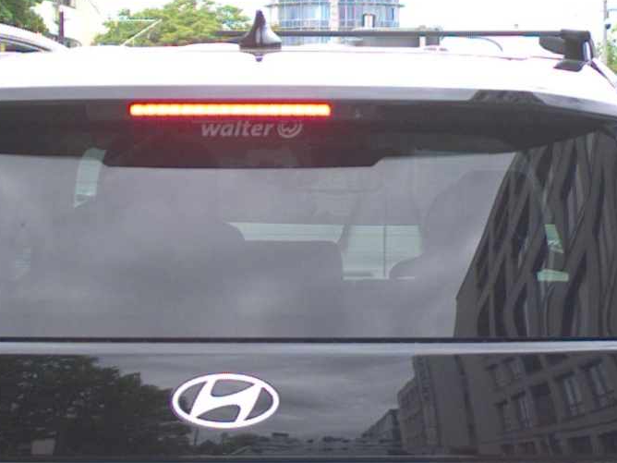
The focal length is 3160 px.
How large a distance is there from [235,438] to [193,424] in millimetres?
252

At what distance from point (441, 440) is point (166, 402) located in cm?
43

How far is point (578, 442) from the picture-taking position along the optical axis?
482 centimetres

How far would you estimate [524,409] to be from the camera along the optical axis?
4.93m

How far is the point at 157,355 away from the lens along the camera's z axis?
5.03 meters

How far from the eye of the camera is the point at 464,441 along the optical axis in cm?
491

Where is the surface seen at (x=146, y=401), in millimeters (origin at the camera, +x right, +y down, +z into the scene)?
(-247, 258, 4878)

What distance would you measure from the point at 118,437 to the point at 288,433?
0.30 m

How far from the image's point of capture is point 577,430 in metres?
4.83

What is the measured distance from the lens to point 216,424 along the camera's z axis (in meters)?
4.81

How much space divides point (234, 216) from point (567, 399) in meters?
2.48

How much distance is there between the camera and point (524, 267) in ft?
16.0

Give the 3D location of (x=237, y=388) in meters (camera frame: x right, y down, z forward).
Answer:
(-0.11, 0.24, 4.90)

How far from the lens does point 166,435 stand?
15.6 feet

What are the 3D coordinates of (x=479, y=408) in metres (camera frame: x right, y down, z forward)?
(0.26, 0.27, 4.82)

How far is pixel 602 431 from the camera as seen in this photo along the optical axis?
15.9 feet

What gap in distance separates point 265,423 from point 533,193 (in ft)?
1.78
